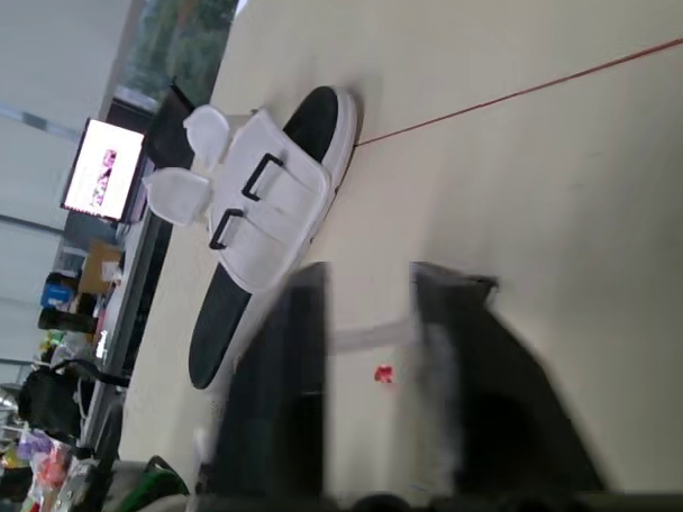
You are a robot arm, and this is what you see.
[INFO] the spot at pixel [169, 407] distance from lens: 47 centimeters.
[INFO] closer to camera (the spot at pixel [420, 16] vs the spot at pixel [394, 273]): The spot at pixel [394, 273].
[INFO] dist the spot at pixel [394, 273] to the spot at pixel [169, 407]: 37 centimeters.
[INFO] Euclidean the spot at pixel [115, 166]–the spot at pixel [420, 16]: 155 centimeters.
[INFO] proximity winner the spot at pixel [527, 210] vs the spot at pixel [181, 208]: The spot at pixel [527, 210].
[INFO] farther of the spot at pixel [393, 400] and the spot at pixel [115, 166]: The spot at pixel [115, 166].
